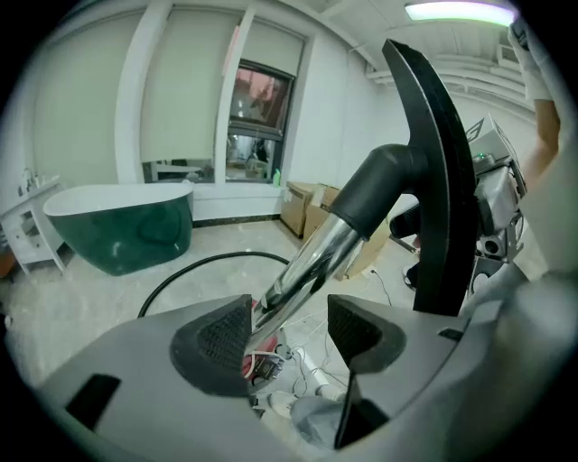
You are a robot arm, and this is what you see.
[request] is the surface at x=368, y=111 closer than 70 cm to the camera
(Y/N)
[reply] N
[request] How far back from the lens is the surface at x=375, y=140 (cm)? Digits only.
[reply] 183.8
[request] is the surface at x=254, y=136 more distant from the lens than the surface at x=226, y=110
(Y/N)
[reply] Y
[request] Length of the straight line joining the surface at x=264, y=281 and the surface at x=376, y=239 (cm)? Digits only.
[reply] 92.4
[request] Checking: how far is the surface at x=376, y=239 from my camera right now (cm)? Digits only.
[reply] 98.6
[request] is the surface at x=264, y=281 closer than 47 cm to the camera
(Y/N)
[reply] N
[request] The surface at x=384, y=230 — depth (cm)? Digits only.
[reply] 100.9
